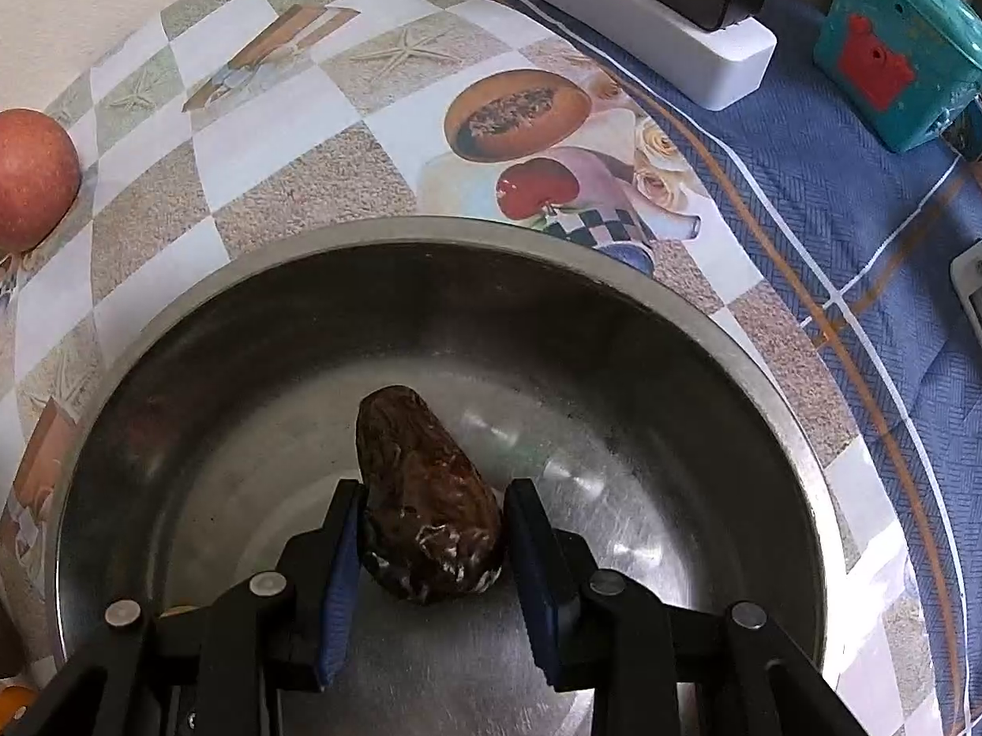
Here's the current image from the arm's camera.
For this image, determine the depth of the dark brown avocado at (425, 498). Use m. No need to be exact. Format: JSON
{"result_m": 0.10}
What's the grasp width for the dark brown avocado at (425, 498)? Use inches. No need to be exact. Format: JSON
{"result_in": 1}
